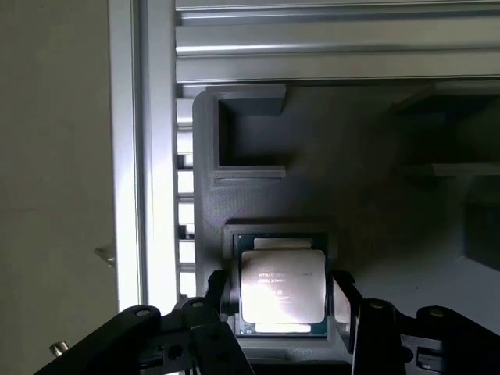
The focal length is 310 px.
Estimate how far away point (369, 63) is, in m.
0.165
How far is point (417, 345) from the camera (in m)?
0.091
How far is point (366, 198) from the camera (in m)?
0.161
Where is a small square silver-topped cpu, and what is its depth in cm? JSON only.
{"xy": [283, 281], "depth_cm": 15.0}
